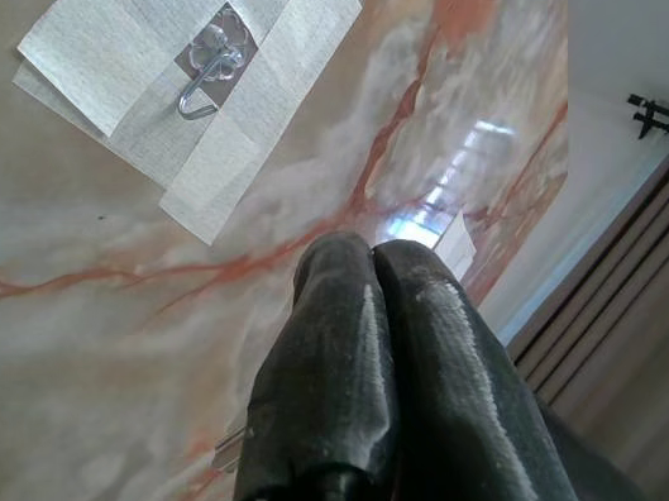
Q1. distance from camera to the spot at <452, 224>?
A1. 43.7 centimeters

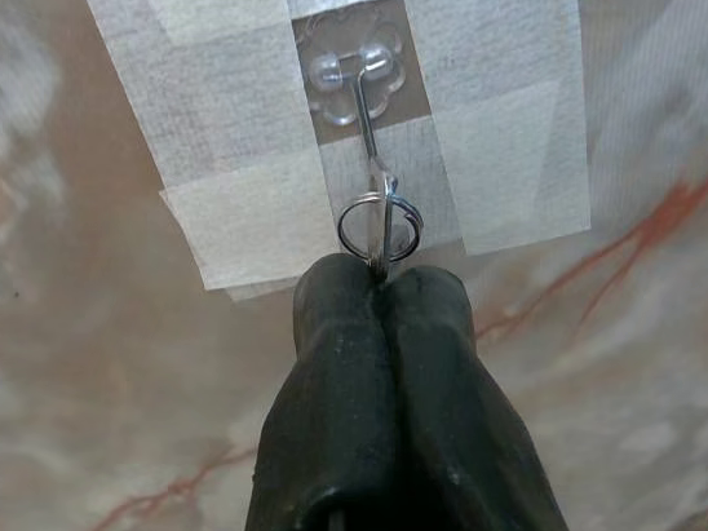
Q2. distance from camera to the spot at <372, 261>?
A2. 11.8 centimeters

